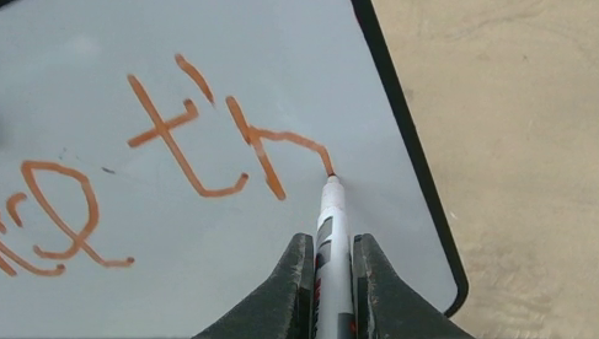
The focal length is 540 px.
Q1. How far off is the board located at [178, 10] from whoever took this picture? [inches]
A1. 6.2

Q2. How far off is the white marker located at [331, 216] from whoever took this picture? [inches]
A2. 6.4

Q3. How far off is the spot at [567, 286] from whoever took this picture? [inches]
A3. 10.2

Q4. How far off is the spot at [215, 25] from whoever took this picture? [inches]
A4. 6.3

